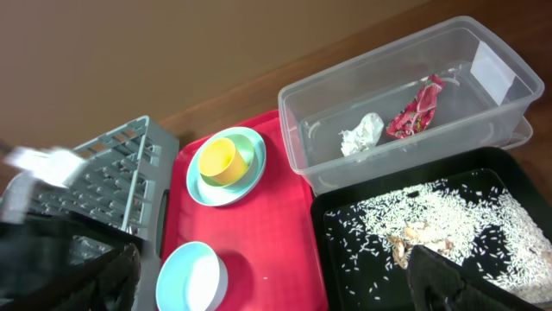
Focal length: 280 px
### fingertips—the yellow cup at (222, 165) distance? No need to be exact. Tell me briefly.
Estimated at 39 centimetres.

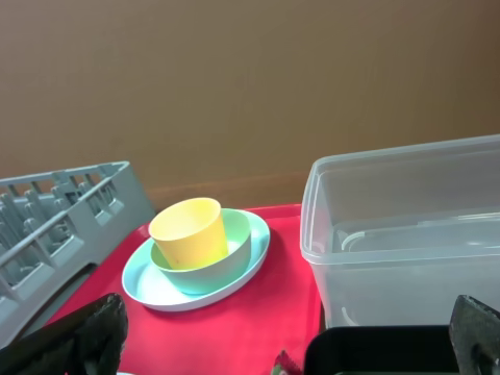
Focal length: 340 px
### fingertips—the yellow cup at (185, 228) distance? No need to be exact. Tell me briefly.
Estimated at 27 centimetres.

